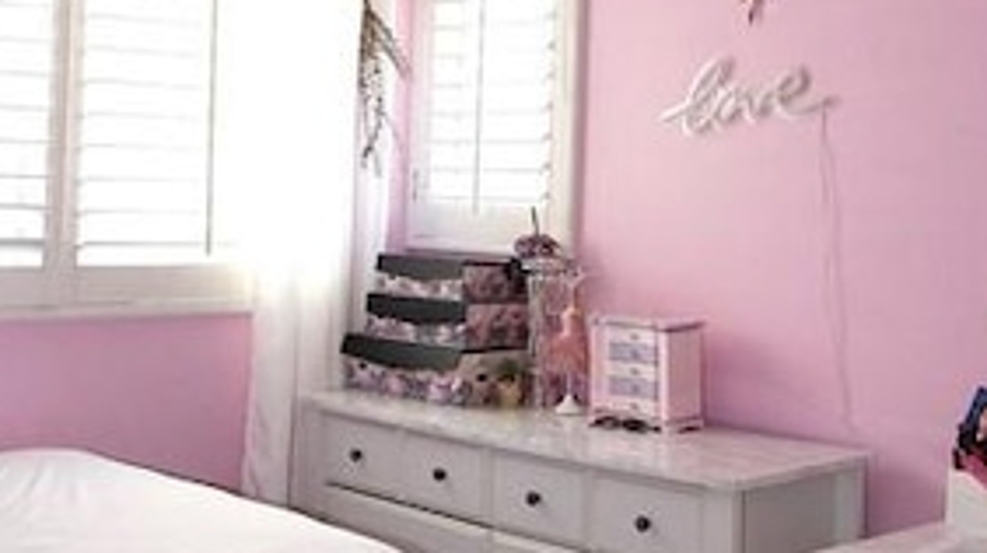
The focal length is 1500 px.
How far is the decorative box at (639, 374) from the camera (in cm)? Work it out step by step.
Opposite edges: (588, 374), (704, 374)
Real span ≈ 27.2 cm
Span in pixels = 704 - 588 = 116 px
Depth = focal length · real span / span in pixels = 1500 · 27.2 / 116 = 351.7 cm
